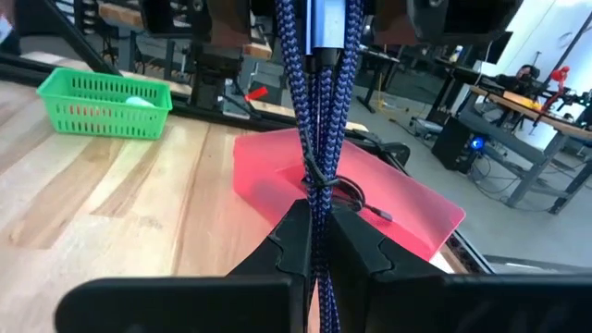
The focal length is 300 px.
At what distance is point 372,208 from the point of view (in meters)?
0.420

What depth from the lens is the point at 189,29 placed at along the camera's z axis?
16.4 cm

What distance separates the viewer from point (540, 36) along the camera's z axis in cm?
350.0

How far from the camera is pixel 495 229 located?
2.319 meters

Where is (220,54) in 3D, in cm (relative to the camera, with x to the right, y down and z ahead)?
(-12.3, -18.0, 49.4)

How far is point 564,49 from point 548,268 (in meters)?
2.627

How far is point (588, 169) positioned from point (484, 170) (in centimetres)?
82.0

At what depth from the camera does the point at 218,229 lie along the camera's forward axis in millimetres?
322

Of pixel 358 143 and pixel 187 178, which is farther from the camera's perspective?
pixel 358 143

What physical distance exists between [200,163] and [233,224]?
131 mm

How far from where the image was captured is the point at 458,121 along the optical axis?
10.483ft

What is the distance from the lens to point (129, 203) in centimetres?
31.9

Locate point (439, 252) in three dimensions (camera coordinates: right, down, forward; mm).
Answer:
(194, 119, 401)

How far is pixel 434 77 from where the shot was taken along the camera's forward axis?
4.586 m

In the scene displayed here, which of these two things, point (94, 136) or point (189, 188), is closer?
point (189, 188)

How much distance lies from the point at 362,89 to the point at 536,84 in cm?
223.5

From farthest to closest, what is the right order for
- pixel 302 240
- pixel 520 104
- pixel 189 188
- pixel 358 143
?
pixel 520 104 → pixel 358 143 → pixel 189 188 → pixel 302 240
